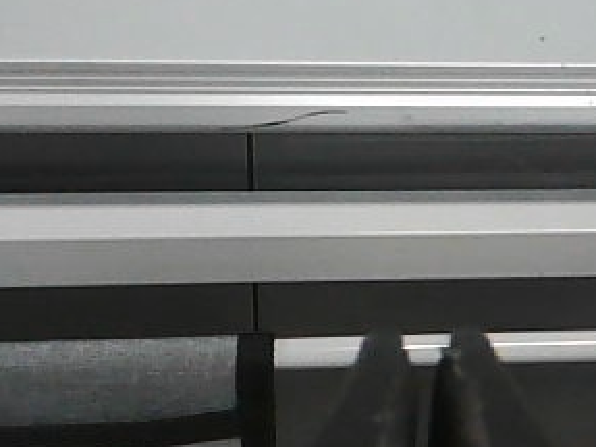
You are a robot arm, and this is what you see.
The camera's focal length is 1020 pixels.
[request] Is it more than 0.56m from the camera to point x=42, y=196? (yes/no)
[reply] No
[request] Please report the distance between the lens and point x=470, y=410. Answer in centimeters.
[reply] 9.4cm
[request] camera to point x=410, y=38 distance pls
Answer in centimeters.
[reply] 25.9cm
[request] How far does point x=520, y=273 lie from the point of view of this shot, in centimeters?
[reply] 30.8cm
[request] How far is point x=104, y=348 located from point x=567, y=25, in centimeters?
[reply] 17.3cm
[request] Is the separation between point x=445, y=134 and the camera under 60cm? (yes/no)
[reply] Yes
